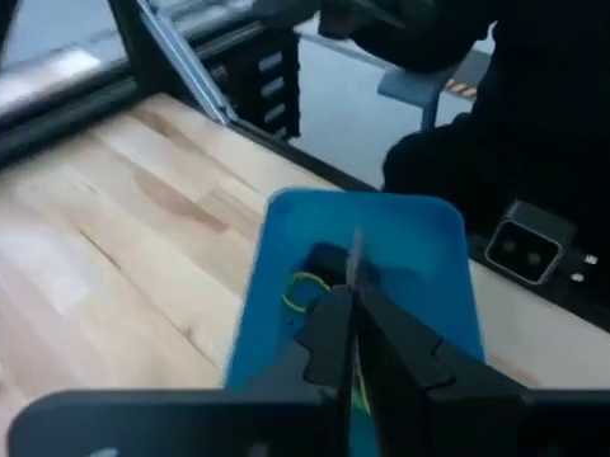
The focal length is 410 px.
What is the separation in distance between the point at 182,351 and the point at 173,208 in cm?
13.7

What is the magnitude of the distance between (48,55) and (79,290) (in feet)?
1.331

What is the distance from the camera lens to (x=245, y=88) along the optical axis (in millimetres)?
587

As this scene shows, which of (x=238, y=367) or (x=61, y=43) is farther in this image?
(x=61, y=43)

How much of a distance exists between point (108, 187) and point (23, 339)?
153 millimetres

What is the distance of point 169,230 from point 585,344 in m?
0.324

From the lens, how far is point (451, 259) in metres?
0.262

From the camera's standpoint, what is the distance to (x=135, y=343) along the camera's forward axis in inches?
11.01

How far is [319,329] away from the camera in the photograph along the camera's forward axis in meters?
0.078

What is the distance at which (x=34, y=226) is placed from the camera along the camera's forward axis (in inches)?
13.87

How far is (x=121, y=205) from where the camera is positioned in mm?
369

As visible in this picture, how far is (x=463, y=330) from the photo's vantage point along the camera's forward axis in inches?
8.83

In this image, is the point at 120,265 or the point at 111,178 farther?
the point at 111,178

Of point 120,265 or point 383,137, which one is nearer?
point 120,265

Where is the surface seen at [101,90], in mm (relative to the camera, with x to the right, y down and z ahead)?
(-228, -154, 466)

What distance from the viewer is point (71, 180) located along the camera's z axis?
39.2 centimetres

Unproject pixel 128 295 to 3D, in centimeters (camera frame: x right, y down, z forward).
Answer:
(-12.9, 4.9, 30.6)
